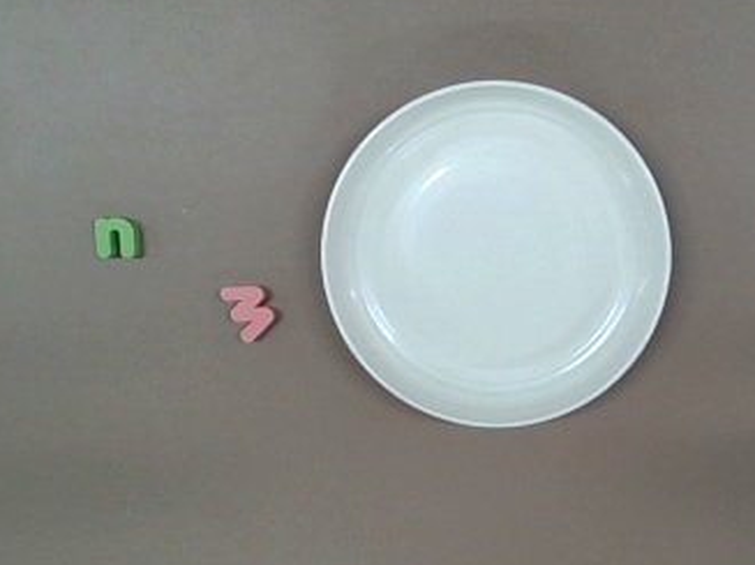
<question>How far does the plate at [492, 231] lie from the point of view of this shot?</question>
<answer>52.4 centimeters</answer>
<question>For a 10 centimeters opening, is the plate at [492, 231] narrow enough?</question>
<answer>no</answer>
